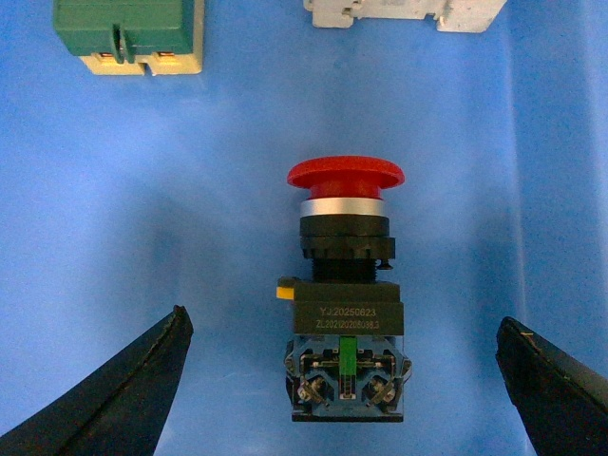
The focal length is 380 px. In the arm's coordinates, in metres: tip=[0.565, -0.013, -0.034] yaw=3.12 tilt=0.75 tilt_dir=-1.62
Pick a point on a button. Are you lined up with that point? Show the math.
Button: pixel (347, 286)
Going straight down, the gripper lands at: (335, 313)
Offset right in the picture ~ 0.004 m
Offset up in the picture ~ 0.008 m
Picture right, in the arm's axes = (cos(yaw), sin(yaw)) = (cos(3.12), sin(3.12)) = (-1.000, 0.022)
Picture up, in the arm's axes = (-sin(yaw), cos(yaw)) = (-0.022, -1.000)
Move = offset right * picture right + offset up * picture up = 0.004 * (-1.000, 0.022) + 0.008 * (-0.022, -1.000) = (-0.004, -0.008) m
Target = tip + move = (0.565, -0.013) + (-0.004, -0.008) = (0.561, -0.021) m
Distance to move = sqrt((-0.004)**2 + (-0.008)**2) = 0.009 m
Lined up (within 0.02 m)? 0.009 < 0.02, so yes
